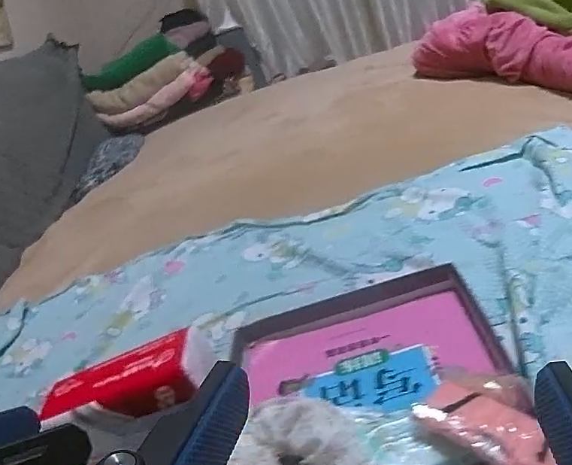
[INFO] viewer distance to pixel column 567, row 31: 799mm
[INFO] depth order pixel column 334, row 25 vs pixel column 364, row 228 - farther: pixel column 334, row 25
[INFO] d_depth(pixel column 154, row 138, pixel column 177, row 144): 287mm
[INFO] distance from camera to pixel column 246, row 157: 1050mm
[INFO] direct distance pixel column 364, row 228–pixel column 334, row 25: 2448mm
